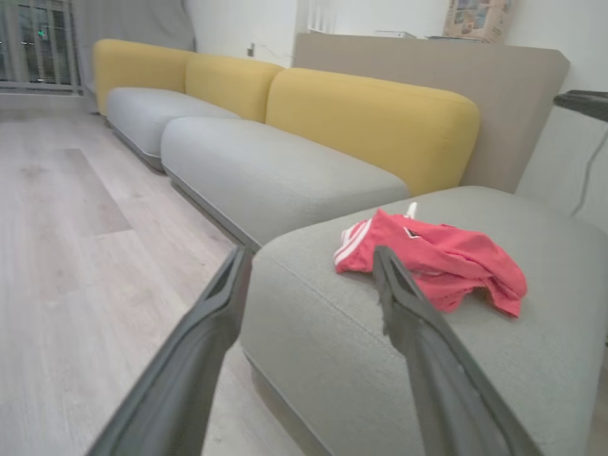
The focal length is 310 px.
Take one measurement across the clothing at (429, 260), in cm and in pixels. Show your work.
Physical size ~ 28.9 cm
Opposite edges: (344, 231), (526, 294)
Size in pixels = sqrt((526 - 344)**2 + (294 - 231)**2) = 193 px
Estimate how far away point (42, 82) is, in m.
2.854
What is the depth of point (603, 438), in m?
0.688
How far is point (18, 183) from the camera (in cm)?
137.6
